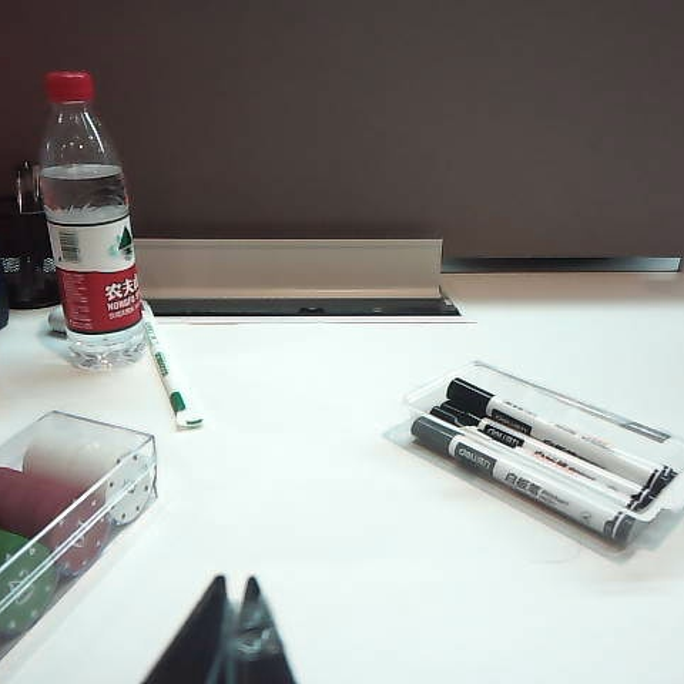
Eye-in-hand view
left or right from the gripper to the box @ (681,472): Right.
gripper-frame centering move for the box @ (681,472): Right: 8.8 in and down: 6.3 in.
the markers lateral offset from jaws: Right: 6.1 in.
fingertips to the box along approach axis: 8.7 in.
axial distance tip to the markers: 9.9 in.
